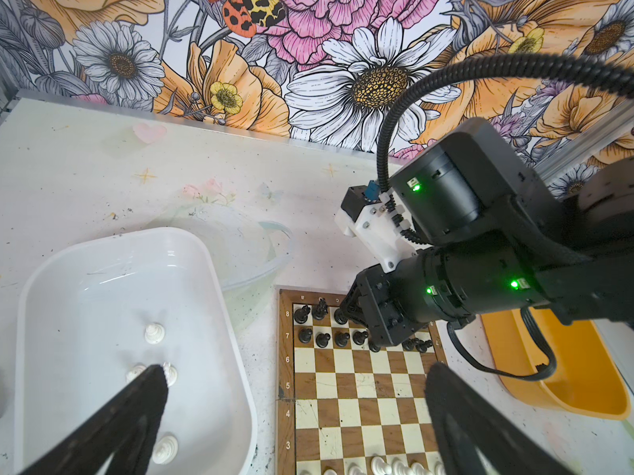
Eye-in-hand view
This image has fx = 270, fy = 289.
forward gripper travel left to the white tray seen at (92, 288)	18.6 cm
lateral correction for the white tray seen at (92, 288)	left
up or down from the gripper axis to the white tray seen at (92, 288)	down
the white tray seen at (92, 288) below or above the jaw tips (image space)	above
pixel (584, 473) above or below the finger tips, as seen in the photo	below
